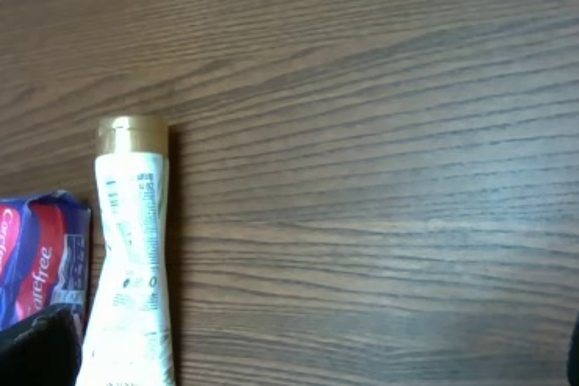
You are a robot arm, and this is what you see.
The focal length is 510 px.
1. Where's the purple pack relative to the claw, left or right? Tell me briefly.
Going by the photo, left.
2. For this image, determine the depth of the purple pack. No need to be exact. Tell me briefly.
Somewhere near 13 in.
